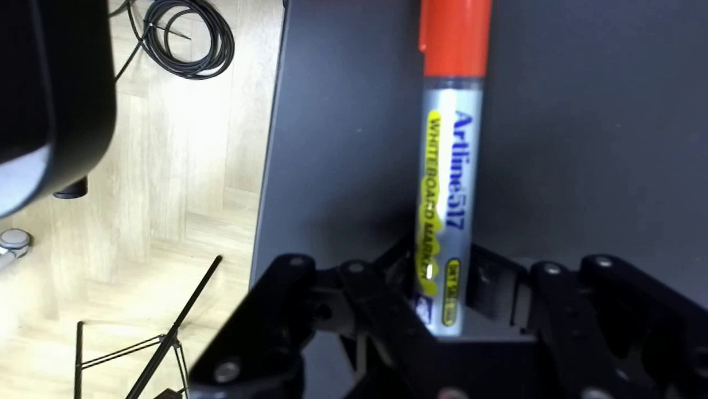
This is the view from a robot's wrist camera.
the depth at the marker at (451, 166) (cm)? 12.6 centimeters
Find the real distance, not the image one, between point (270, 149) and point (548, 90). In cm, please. 9.9 centimeters
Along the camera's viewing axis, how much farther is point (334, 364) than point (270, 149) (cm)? 4.3 centimeters
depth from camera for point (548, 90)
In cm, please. 13.7 centimeters
